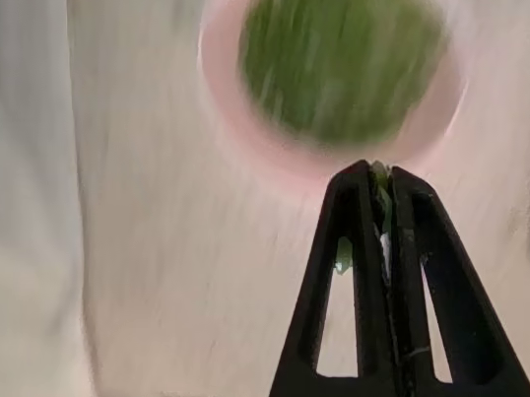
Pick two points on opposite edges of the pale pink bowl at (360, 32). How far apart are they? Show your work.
Actual size: about 14.7 cm
Endpoints: (203, 75), (467, 3)
Size in pixels = sqrt((467 - 203)^2 + (75 - 3)^2) = 274 px
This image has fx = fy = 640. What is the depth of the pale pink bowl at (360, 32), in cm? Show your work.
Depth = focal length * actual size / size in pixels = 640 * 14.7 / 274 = 34.3 cm
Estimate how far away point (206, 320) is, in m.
0.401
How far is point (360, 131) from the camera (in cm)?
34.3
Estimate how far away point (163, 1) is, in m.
0.358
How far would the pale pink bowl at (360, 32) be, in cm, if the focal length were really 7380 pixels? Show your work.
Depth = focal length * actual size / size in pixels = 7380 * 14.7 / 274 = 395.9 cm
